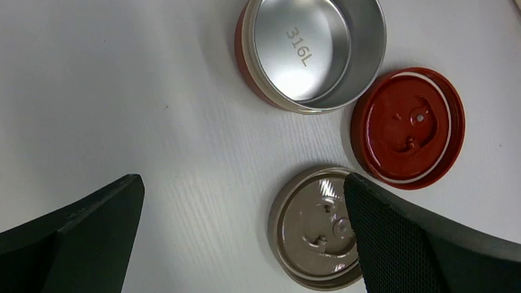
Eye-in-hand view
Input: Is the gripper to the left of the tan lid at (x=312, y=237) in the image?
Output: yes
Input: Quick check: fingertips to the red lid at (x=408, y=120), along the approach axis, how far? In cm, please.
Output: 15.2
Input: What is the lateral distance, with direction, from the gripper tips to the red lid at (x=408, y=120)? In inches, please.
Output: 6.4 right
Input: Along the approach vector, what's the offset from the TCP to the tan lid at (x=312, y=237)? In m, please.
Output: 0.058
